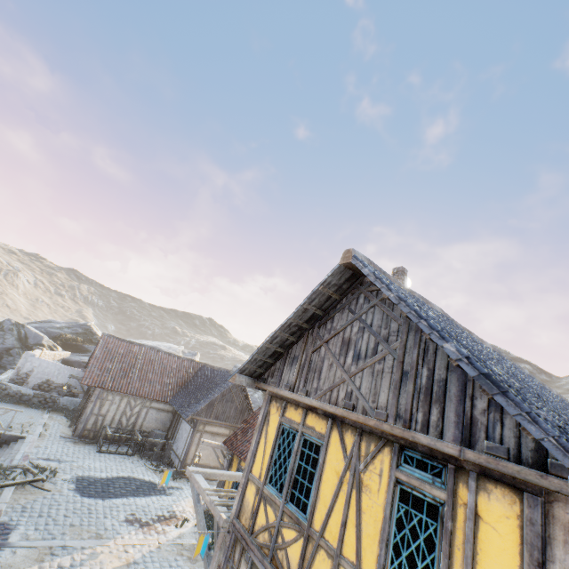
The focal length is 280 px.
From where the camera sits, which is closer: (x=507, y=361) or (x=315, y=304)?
(x=315, y=304)

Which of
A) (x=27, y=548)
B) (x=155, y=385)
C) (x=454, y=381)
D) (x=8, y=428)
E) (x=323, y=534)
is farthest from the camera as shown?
(x=155, y=385)

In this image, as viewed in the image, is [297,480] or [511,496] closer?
[511,496]

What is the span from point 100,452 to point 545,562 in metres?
19.2

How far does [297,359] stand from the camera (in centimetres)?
670

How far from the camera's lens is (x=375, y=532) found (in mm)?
4062

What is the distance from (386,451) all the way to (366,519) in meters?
0.99

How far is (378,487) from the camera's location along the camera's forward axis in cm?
429

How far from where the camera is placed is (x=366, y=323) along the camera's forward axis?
17.9 feet

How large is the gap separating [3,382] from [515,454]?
92.4 ft

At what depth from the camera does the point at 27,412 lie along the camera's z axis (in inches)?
724

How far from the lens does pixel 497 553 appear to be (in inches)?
120

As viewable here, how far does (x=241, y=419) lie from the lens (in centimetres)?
1809

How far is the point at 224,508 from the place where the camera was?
7.33 metres

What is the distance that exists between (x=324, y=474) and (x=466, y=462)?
2.54 m

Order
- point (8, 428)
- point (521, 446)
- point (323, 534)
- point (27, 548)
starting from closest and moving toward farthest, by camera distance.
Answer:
1. point (521, 446)
2. point (323, 534)
3. point (27, 548)
4. point (8, 428)

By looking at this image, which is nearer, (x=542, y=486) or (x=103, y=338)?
(x=542, y=486)

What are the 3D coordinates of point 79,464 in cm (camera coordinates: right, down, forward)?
(-988, 868, 1371)

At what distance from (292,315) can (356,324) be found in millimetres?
1482

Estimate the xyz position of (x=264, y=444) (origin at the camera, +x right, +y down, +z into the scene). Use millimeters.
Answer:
(-474, 3784, 6746)

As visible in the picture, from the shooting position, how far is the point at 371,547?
13.2 ft

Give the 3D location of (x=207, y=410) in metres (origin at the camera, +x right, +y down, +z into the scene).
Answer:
(-4.60, 7.52, 17.00)

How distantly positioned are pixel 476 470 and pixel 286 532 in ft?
12.3
